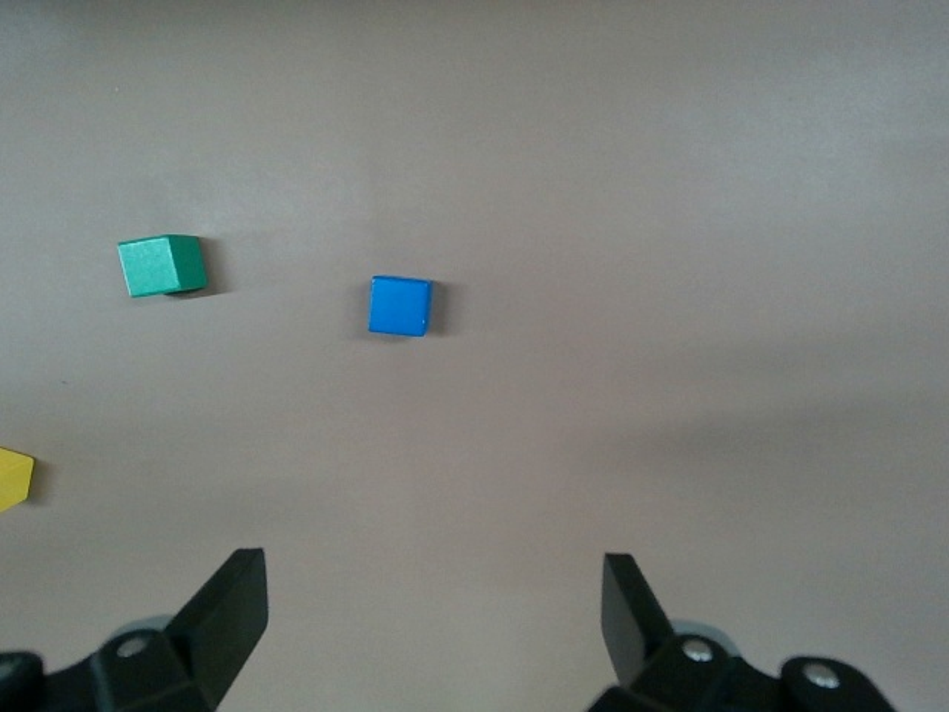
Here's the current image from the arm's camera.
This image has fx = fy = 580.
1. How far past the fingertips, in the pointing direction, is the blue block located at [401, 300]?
14.0 in
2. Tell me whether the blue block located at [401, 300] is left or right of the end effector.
Left
